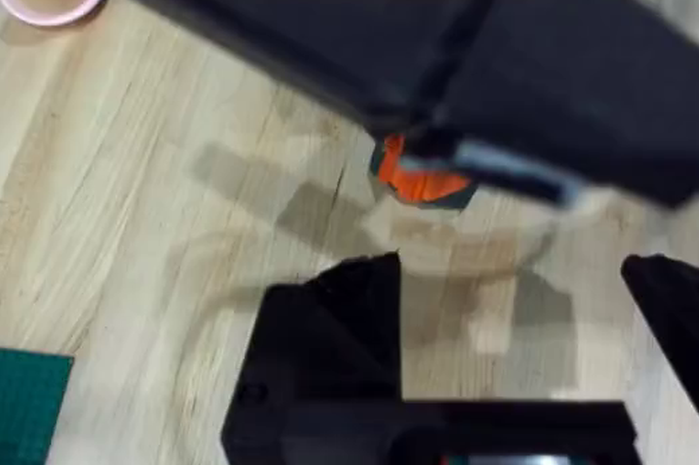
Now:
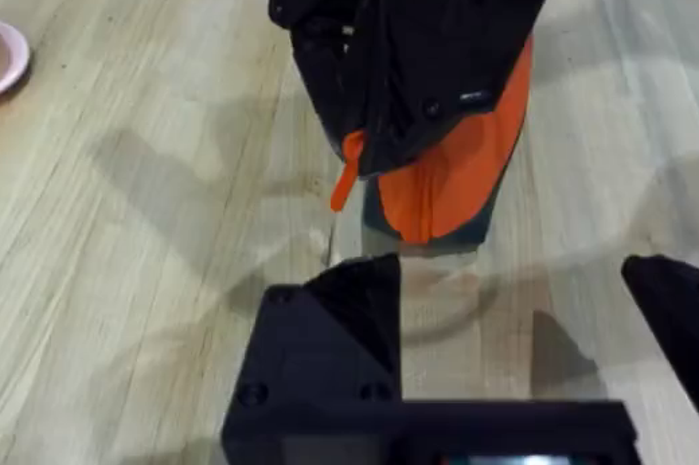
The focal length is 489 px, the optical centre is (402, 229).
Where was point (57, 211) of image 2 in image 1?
[129, 127]
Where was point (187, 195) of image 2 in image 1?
[229, 125]
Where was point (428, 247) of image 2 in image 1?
[418, 203]
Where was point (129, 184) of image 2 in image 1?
[185, 110]
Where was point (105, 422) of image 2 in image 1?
[160, 296]
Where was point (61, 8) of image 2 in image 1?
out of view
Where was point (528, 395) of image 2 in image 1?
[473, 331]
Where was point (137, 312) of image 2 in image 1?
[186, 219]
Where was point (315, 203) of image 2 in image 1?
[331, 145]
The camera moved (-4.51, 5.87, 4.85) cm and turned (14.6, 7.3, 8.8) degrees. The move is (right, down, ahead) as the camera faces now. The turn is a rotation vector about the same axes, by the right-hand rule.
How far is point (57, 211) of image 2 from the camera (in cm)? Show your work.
Same point in image 1: (129, 127)
Lens distortion: small
With the camera's turn undone = (129, 127) rotated by (-14.6, -7.3, -8.8) degrees = (40, 301)
Shift in y = 301 - 211 = 90 px
Pixels from centre = 301 - 229 = 72 px
Depth = (focal length * move down - pixels from centre * move ahead) / shift = (489 * 5.87 - 72 * 4.85) / 90 = (2870.43 - 349.2) / 90 = 2521.23 / 90 = 28.0 cm
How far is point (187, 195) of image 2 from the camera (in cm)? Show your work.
Same point in image 1: (229, 125)
Lens distortion: small
With the camera's turn undone = (229, 125) rotated by (-14.6, -7.3, -8.8) degrees = (153, 282)
Shift in y = 282 - 195 = 87 px
Pixels from centre = 282 - 229 = 53 px
Depth = (focal length * move down - pixels from centre * move ahead) / shift = (489 * 5.87 - 53 * 4.85) / 87 = (2870.43 - 257.05) / 87 = 2613.38 / 87 = 30.0 cm
